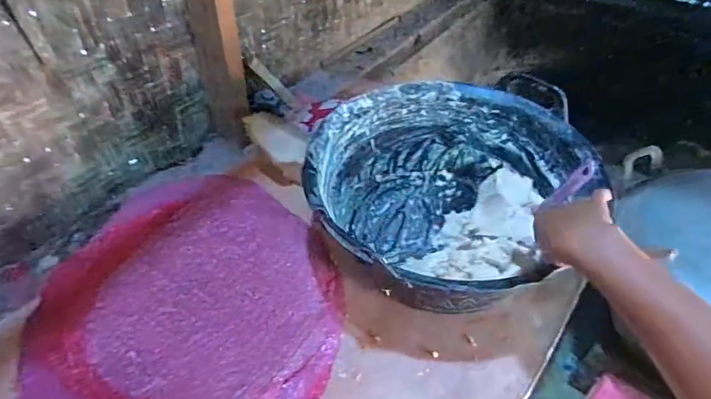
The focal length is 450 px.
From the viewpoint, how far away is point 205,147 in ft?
3.602

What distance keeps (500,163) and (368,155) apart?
24.1 centimetres

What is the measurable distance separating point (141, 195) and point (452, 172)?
59.4 cm

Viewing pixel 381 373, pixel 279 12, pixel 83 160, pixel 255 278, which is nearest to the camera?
pixel 381 373

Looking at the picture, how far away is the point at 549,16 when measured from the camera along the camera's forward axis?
1.909 m

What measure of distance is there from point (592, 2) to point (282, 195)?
1694mm

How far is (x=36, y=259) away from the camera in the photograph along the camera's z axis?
85.6 cm

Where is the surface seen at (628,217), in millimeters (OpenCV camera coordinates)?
(427, 27, 699)

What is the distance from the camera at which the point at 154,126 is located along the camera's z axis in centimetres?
97.1

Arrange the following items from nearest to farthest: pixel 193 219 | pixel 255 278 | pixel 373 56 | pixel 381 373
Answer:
pixel 381 373
pixel 255 278
pixel 193 219
pixel 373 56

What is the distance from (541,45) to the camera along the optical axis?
1971 millimetres

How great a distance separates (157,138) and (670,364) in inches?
38.32

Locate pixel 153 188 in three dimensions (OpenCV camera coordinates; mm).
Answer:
(-383, -20, 849)

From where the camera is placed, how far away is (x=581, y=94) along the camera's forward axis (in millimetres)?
2043

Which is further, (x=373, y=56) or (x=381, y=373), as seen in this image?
(x=373, y=56)

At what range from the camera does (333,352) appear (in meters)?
0.626

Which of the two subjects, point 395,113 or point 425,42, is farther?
point 425,42

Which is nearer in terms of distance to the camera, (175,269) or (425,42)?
(175,269)

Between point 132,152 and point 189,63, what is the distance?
225mm

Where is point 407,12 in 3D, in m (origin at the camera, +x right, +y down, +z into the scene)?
(0.188, -0.673, 1.613)

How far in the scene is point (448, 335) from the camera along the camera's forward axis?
64.4cm

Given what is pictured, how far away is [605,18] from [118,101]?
6.090 feet

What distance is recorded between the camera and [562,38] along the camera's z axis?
6.378 feet
